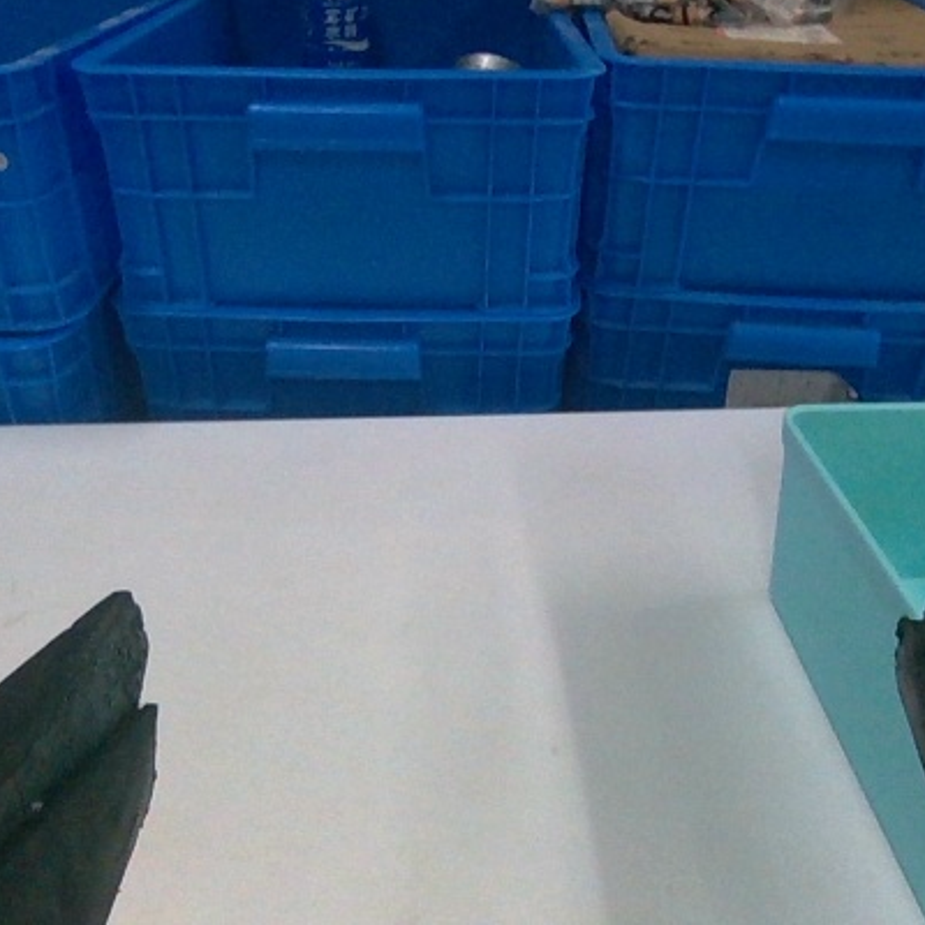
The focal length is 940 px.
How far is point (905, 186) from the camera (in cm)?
60.6
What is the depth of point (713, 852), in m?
0.34
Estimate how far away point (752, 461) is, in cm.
55.7
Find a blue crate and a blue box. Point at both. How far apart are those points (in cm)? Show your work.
Blue crate: at (410, 183), depth ≈ 57.1 cm
Blue box: at (759, 179), depth ≈ 60.7 cm
Offset in the image plane ≈ 22.5 cm
Depth offset = 60.7 - 57.1 = 3.6 cm
Total distance = √(offset in the image plane² + depth offset²) = √(22.5² + 3.6²) = 22.8 cm
